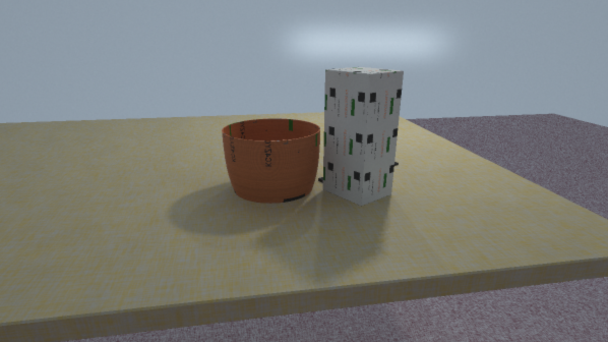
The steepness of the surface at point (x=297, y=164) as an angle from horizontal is 87 deg.
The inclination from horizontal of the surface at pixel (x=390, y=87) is 90 deg.
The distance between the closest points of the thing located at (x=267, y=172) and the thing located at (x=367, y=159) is 0.6 centimetres.
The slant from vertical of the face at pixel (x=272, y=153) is 1 deg.
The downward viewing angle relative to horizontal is 19 deg.
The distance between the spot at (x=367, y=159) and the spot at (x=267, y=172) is 14.9 centimetres.
